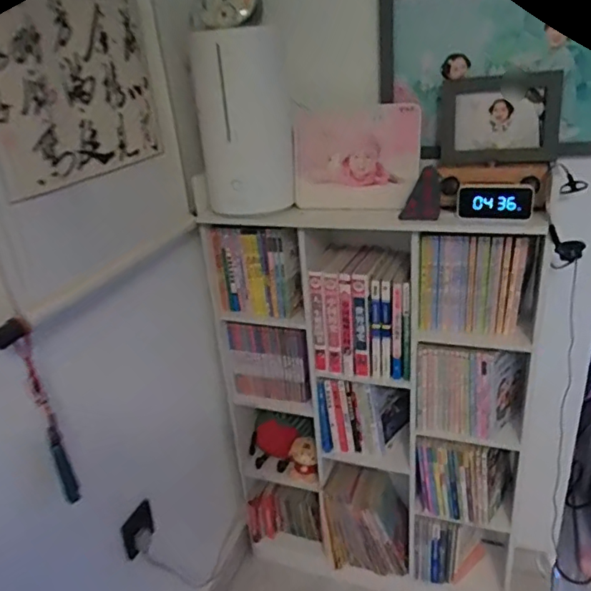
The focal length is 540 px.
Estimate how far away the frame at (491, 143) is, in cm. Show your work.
Endpoints: (437, 118), (559, 118)
Actual span ≈ 23.6 cm
Apparent span = 559 − 437 = 122 px
Distance = focal length × actual span / apparent span = 540 × 23.6 / 122 = 104.5 cm
